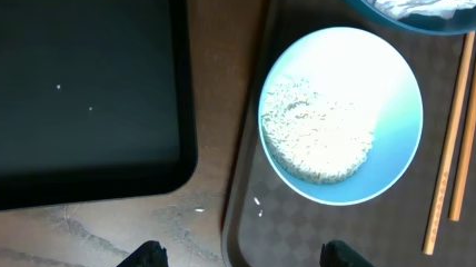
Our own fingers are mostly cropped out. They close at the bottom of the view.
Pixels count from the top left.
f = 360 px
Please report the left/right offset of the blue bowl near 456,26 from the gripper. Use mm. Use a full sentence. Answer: The left/right gap between the gripper fingers and the blue bowl near 456,26 measures 160 millimeters to the right.
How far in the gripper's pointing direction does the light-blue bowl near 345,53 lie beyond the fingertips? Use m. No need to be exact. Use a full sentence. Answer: Projected onto the approach axis, the distance from the fingertips to the light-blue bowl near 345,53 comes to 0.19 meters.
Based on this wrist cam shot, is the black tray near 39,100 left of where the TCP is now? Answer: yes
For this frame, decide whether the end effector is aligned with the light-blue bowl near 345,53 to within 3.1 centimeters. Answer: no
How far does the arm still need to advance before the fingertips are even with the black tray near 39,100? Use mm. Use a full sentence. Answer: The axial distance from the jaws to the black tray near 39,100 is 161 millimeters.
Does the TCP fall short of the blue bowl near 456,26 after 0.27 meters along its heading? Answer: no
